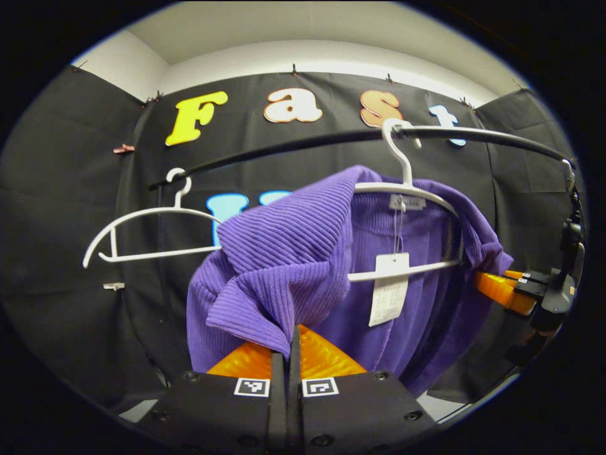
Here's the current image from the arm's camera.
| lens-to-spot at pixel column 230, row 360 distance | 79 millimetres |
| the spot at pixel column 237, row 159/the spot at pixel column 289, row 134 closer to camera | the spot at pixel column 237, row 159 |
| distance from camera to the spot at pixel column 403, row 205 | 175 millimetres |
